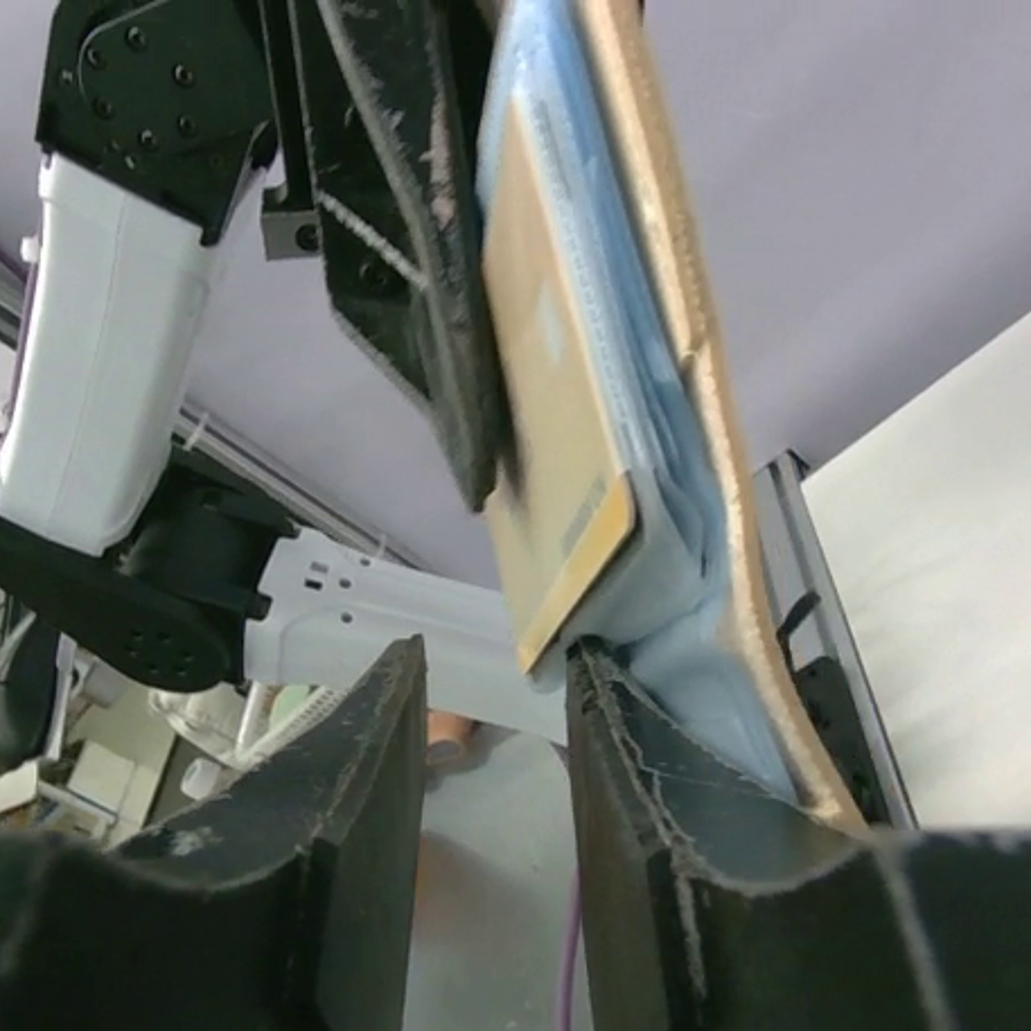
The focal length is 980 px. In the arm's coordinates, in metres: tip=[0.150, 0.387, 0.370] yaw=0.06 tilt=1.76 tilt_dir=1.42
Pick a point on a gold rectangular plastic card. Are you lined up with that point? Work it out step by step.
Gold rectangular plastic card: pixel (558, 450)
Going straight down, the gripper lands: right of the picture
Error right in the picture ~ 0.028 m (measured parallel to the ground, though from here the point appears left of the landing spot)
Error up in the picture ~ 0.011 m
Picture right, in the arm's axes = (cos(yaw), sin(yaw)) = (cos(0.06), sin(0.06)) = (0.998, 0.060)
Picture up, in the arm's axes = (-sin(yaw), cos(yaw)) = (-0.060, 0.998)
Move = error right * picture right + error up * picture up = 0.028 * (0.998, 0.060) + 0.011 * (-0.060, 0.998) = (0.027, 0.013) m
Goal = tip + move = (0.150, 0.387) + (0.027, 0.013) = (0.177, 0.400) m
Distance to move = sqrt(0.027**2 + 0.013**2) = 0.030 m
Lined up (within 0.02 m)? 0.030 >= 0.02, so no
